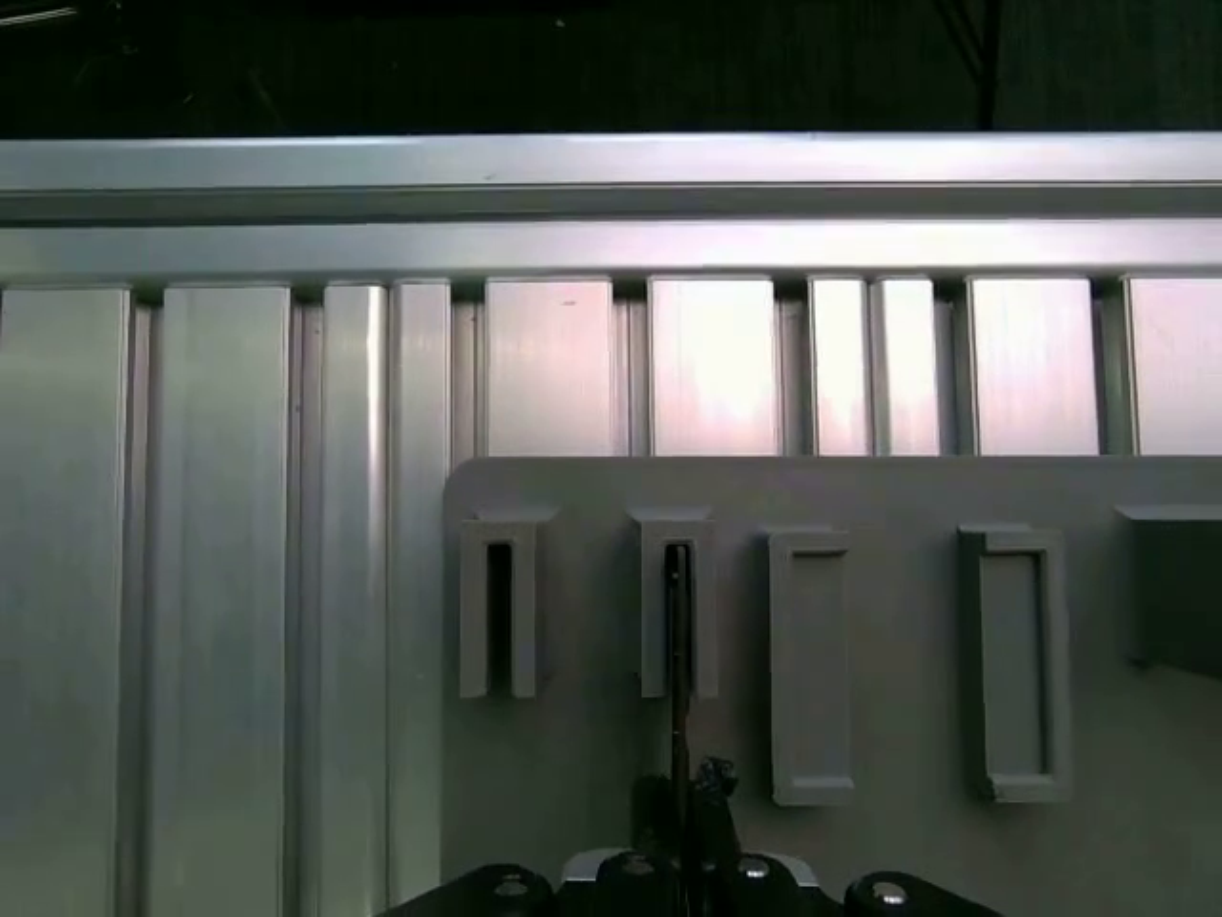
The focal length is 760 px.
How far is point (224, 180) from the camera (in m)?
0.181
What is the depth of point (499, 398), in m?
0.181
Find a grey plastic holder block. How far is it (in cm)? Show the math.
Location: (1016, 707)
Opposite edges: (1010, 525), (1018, 800)
Size in the image = sqrt((1018 - 1010)**2 + (800 - 525)**2) = 275 px
Physical size ~ 5.9 cm
Distance = focal length * physical size / size in the image = 760 * 5.9 / 275 = 16.3 cm
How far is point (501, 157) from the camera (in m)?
0.182
